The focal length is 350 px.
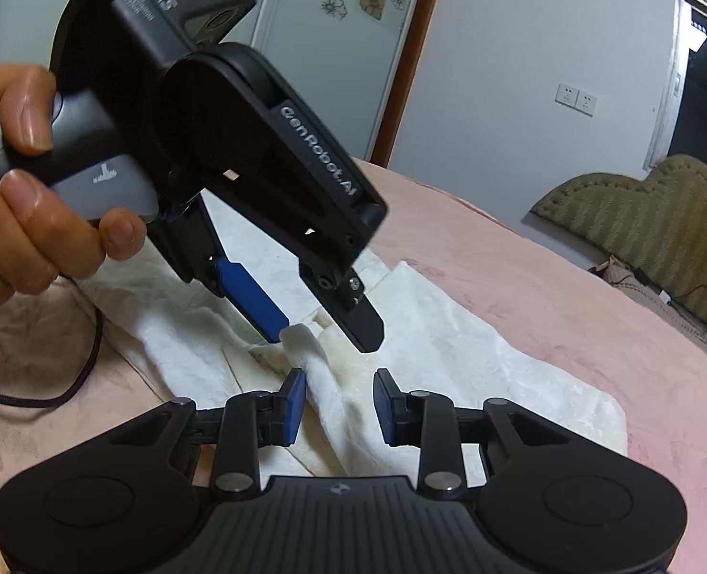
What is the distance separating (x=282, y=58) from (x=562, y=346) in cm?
129.0

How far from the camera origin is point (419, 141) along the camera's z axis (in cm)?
169.3

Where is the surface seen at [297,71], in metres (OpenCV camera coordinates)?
(-0.211, -0.842, 1.187)

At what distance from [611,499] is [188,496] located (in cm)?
7.5

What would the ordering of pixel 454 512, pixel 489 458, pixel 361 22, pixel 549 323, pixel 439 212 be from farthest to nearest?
pixel 361 22 → pixel 439 212 → pixel 549 323 → pixel 489 458 → pixel 454 512

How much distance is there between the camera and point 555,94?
4.001 ft

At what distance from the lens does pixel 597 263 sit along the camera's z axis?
48.39 inches

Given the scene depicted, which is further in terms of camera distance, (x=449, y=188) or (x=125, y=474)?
(x=449, y=188)

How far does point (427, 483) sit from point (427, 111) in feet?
6.101

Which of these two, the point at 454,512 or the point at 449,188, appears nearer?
the point at 454,512

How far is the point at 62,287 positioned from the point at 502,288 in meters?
0.456

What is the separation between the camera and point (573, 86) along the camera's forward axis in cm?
115.4

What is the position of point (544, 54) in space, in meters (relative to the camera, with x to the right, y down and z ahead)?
(0.876, -1.067, 1.188)

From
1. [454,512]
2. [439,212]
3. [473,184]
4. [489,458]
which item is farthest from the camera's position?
[473,184]

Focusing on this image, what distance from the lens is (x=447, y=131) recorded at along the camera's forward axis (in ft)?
5.197

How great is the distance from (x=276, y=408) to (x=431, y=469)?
0.053m

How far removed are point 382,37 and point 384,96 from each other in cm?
33.6

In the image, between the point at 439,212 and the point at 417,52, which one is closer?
the point at 439,212

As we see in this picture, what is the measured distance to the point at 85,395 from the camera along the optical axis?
13.9 cm

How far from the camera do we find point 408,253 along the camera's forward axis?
425 mm

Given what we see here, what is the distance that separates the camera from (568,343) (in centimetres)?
34.3

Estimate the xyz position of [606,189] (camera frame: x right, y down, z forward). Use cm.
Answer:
(104.4, -41.2, 114.9)

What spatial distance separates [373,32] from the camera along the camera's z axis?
1349 millimetres
